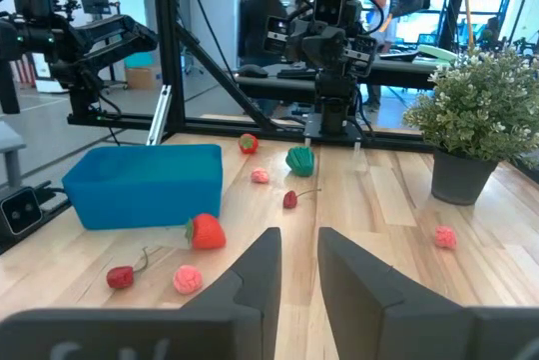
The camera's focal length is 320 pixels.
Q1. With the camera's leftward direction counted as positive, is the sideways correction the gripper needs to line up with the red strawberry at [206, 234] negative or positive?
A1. Positive.

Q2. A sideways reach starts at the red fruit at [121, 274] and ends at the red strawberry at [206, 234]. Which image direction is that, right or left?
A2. Right.

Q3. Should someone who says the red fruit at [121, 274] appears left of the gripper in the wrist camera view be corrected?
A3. No.

